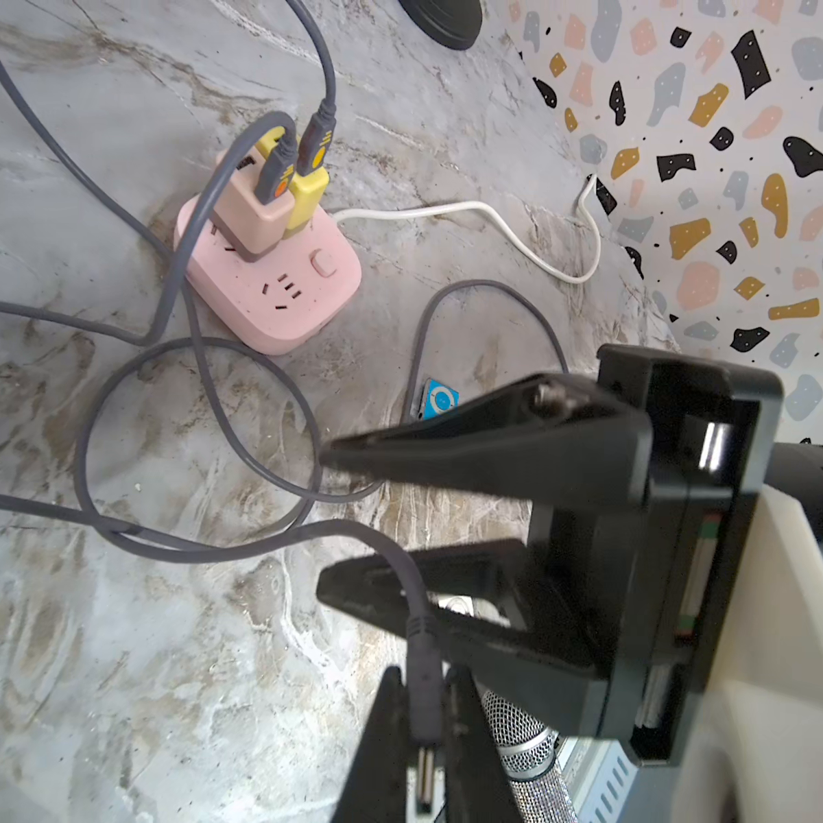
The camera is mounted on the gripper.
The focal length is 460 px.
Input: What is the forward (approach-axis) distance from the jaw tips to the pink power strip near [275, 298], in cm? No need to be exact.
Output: About 23 cm.
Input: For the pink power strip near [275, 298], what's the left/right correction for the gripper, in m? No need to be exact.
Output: 0.09 m to the left or so.
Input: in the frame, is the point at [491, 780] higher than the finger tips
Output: No.
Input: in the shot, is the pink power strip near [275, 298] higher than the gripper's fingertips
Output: Yes.
